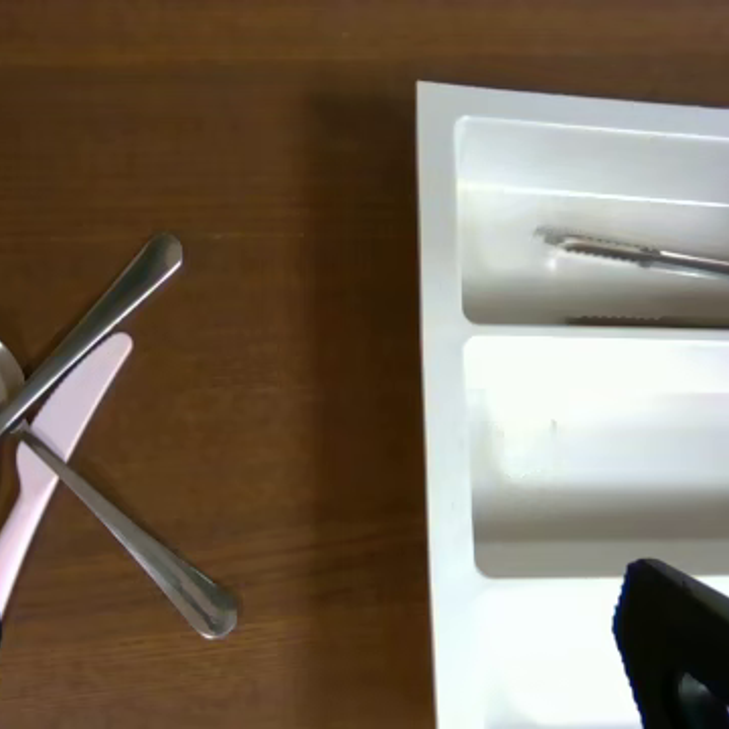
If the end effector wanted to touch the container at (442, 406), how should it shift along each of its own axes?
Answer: Right: 0.052 m; down: 0.058 m; forward: 0.158 m.
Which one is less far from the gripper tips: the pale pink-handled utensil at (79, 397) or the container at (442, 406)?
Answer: The container.
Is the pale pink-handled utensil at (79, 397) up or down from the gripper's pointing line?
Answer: Down.
